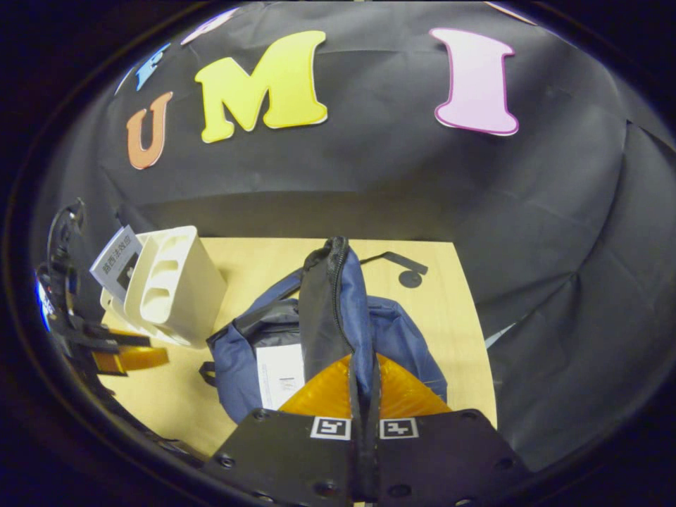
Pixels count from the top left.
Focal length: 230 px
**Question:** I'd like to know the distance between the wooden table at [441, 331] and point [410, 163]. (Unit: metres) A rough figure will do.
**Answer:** 0.40 metres.

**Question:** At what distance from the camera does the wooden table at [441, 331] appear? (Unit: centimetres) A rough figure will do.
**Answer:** 41 centimetres.

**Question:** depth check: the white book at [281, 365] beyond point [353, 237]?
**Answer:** No.

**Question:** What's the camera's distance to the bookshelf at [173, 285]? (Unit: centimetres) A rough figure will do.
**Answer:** 36 centimetres.

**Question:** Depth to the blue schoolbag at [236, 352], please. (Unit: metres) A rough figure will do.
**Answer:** 0.37 metres.

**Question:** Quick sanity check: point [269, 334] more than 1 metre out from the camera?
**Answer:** No.

